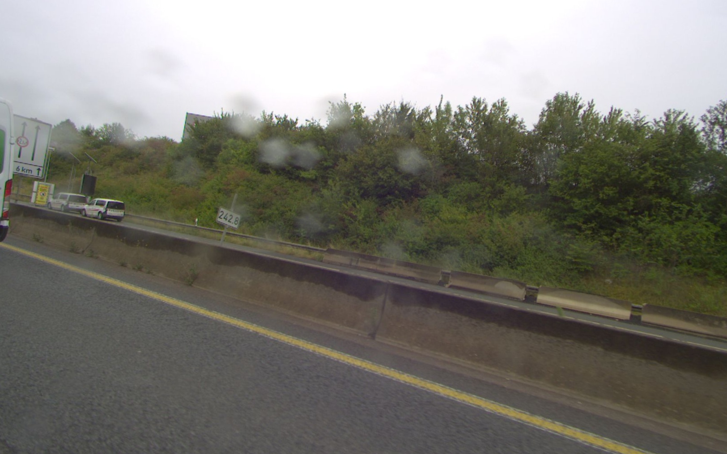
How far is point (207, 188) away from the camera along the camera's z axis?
46192 millimetres

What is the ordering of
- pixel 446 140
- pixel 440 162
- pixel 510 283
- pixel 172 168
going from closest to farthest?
pixel 510 283 < pixel 446 140 < pixel 440 162 < pixel 172 168

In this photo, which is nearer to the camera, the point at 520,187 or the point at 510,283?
the point at 510,283

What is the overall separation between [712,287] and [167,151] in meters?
63.5

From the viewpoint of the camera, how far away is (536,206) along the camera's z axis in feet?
105

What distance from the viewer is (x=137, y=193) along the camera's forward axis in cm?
5021

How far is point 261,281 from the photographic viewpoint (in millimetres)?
7565

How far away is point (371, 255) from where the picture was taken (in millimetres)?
32644

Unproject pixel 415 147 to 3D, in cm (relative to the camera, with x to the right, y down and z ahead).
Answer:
(461, -679, 3889)

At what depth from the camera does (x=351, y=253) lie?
2736 centimetres

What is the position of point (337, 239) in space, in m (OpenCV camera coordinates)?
(-1.98, 0.95, 34.34)

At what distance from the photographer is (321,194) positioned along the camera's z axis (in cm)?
4128

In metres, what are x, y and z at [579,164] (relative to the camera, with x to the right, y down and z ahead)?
(14.40, -4.00, 28.91)

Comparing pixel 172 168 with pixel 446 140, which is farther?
pixel 172 168

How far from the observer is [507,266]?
88.2ft

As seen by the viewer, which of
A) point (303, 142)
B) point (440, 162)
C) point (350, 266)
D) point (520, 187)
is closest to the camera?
point (350, 266)

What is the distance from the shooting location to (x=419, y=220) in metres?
33.3

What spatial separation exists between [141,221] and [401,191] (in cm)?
2378

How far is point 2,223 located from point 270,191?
33.3 meters

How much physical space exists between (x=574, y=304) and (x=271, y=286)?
17.4 meters

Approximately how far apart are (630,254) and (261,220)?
28.0 metres

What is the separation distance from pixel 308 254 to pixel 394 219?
6.82 metres

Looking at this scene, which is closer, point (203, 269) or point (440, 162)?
point (203, 269)
